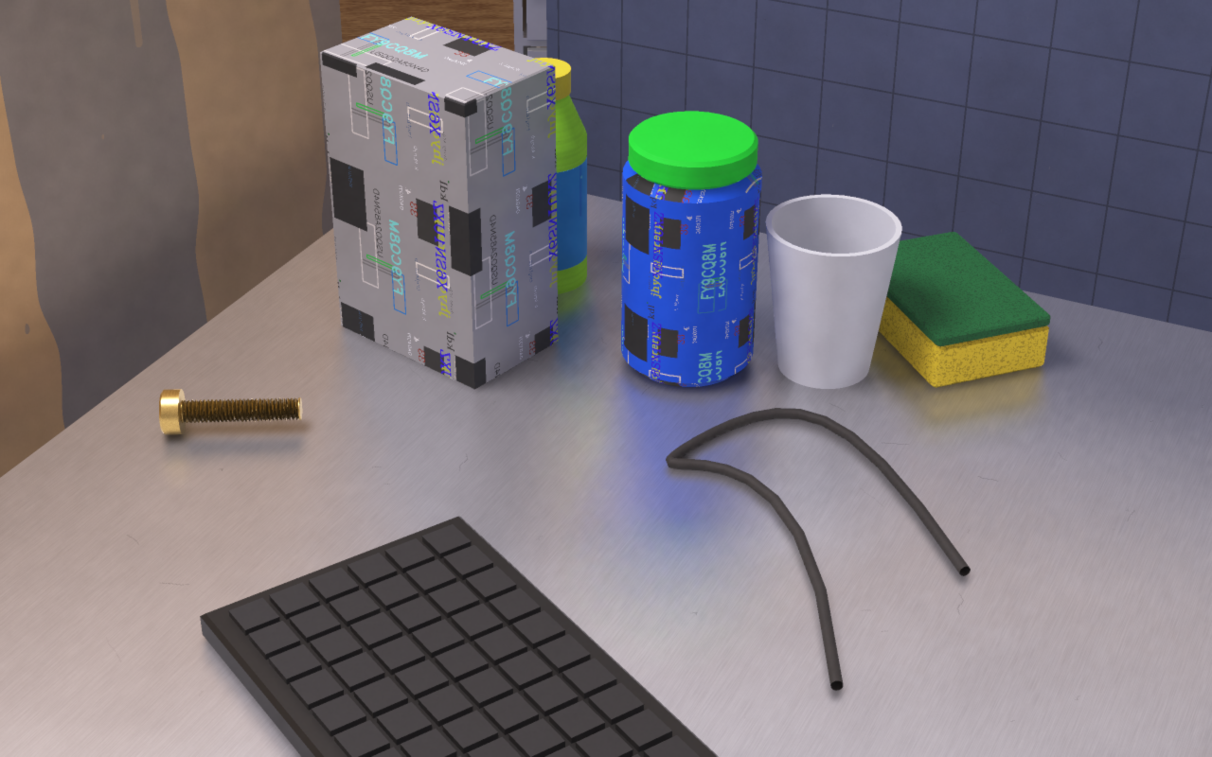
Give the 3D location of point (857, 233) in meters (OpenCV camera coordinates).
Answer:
(0.132, -0.076, 1.024)

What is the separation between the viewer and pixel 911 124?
4.278ft

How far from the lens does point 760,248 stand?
3.777 feet

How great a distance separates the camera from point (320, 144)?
1261mm

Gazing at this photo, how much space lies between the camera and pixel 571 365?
3.401ft

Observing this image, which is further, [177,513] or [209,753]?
[177,513]

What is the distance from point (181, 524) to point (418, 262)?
0.19 metres

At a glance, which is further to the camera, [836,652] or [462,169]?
[462,169]

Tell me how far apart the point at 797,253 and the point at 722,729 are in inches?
10.86

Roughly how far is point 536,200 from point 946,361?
228 millimetres

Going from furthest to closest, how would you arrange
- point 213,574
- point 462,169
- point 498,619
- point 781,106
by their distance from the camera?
point 781,106, point 462,169, point 213,574, point 498,619

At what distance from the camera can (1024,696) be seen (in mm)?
811

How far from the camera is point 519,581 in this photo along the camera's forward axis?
2.802 feet

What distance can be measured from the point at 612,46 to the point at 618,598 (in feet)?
2.00

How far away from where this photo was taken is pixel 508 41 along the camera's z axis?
11.149ft

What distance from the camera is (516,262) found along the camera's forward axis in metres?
1.00

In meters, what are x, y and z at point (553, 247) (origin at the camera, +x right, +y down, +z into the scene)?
(-0.028, -0.069, 1.024)
